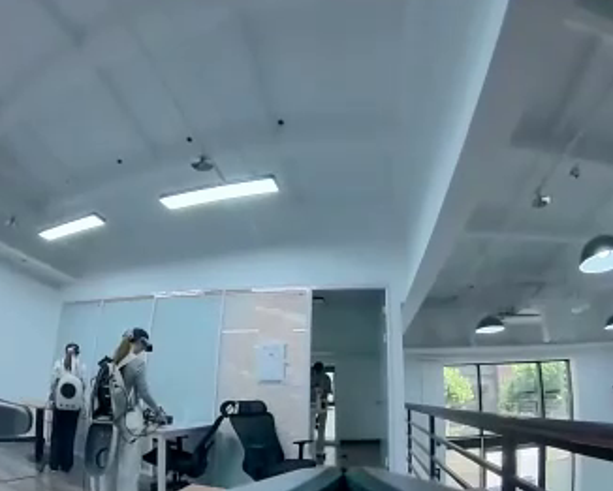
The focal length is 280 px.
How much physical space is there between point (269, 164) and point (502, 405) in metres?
6.38

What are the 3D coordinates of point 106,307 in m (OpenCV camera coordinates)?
(-2.978, 0.745, 3.756)

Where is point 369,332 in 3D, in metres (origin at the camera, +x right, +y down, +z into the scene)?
(1.291, 1.754, 5.510)

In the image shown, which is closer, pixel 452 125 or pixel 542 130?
pixel 452 125

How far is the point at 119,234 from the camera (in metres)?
4.38

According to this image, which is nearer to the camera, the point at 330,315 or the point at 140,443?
the point at 140,443

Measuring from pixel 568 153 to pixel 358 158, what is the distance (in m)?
2.33

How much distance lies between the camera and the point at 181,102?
2.79 meters

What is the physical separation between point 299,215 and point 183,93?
75.94 inches

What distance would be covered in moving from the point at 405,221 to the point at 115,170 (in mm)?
3687

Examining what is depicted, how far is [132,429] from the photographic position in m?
1.93

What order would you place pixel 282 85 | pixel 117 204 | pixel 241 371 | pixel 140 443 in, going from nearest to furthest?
pixel 140 443, pixel 282 85, pixel 241 371, pixel 117 204

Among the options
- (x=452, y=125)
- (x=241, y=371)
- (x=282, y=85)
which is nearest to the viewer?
(x=452, y=125)

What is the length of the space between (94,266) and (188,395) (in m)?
2.86

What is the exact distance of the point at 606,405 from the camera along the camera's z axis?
3572 millimetres

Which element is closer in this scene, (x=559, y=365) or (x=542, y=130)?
(x=542, y=130)

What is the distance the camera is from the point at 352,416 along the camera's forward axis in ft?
15.92

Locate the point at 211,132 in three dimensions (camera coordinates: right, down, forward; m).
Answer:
(-1.024, -1.240, 3.102)

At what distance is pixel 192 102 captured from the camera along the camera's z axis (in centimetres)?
279.9

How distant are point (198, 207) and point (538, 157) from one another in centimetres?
423.6

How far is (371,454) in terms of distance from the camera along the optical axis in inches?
147.82

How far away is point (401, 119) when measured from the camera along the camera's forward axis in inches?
107.75

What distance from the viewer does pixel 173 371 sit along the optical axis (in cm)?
307.9
